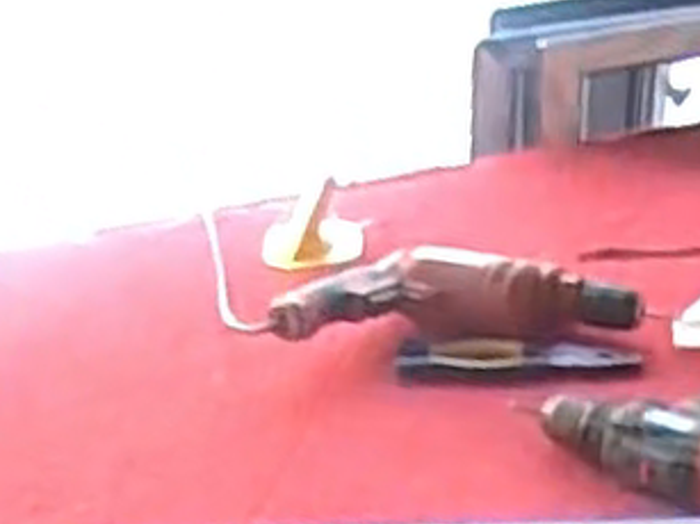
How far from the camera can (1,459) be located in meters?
1.179

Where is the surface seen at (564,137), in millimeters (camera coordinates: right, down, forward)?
(224, -130, 1609)

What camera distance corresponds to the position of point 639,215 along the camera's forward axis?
144.4cm

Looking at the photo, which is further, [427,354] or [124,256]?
[124,256]

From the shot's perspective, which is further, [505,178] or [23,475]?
[505,178]

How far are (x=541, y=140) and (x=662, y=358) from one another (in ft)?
1.460

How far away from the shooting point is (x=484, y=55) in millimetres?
1622

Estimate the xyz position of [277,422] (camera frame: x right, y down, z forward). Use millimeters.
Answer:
(-55, 122, 1178)

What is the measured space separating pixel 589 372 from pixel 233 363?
0.934 ft

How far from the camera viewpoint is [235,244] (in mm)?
1434

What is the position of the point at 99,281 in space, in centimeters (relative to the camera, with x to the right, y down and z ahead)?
(-22.6, 1.8, 142.2)

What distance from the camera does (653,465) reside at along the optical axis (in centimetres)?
103.9

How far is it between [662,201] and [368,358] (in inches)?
15.38

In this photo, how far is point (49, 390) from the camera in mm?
1268

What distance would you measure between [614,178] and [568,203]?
0.215 feet

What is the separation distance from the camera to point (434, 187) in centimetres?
153.4

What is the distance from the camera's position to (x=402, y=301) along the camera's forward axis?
1255 mm

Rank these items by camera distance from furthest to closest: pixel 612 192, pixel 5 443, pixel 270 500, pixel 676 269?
pixel 612 192
pixel 676 269
pixel 5 443
pixel 270 500

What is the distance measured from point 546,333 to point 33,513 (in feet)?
1.366

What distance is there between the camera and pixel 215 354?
1.266 metres

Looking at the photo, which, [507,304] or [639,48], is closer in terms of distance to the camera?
[507,304]

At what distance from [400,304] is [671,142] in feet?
1.476

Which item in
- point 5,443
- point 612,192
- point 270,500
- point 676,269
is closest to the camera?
point 270,500
